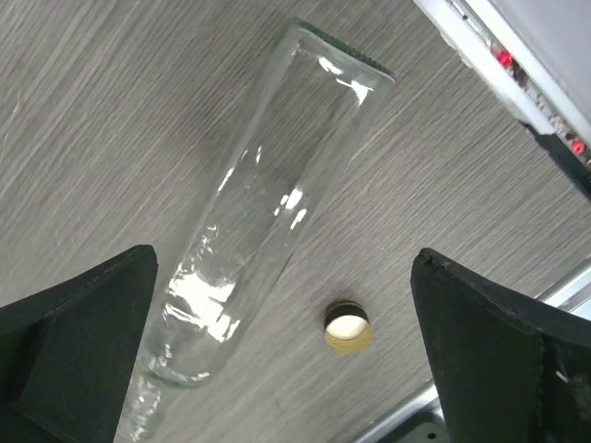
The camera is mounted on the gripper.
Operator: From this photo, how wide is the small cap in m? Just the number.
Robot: 0.028
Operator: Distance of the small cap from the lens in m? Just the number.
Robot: 0.267
